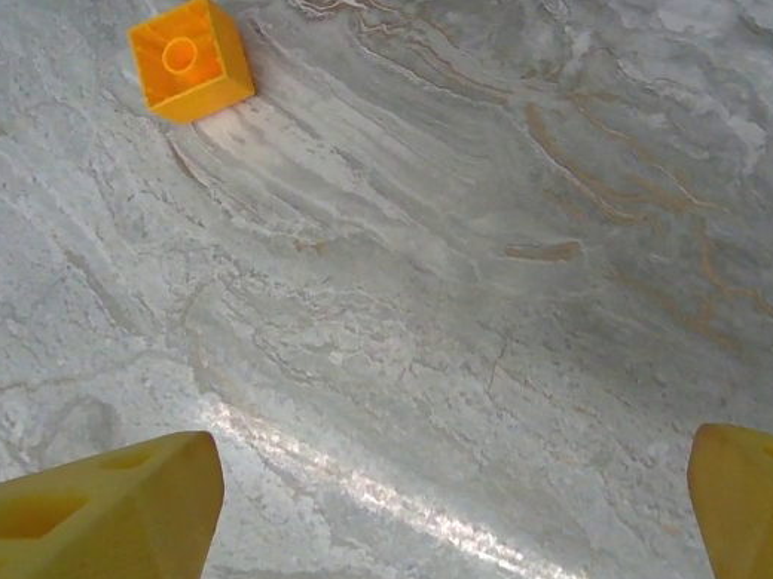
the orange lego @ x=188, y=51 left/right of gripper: left
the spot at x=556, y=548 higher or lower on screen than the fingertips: lower
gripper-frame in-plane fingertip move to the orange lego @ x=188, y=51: left by 9.2 centimeters, then up by 4.5 centimeters
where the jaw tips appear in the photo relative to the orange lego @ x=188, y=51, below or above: below
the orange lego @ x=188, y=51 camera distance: 20.1 centimeters
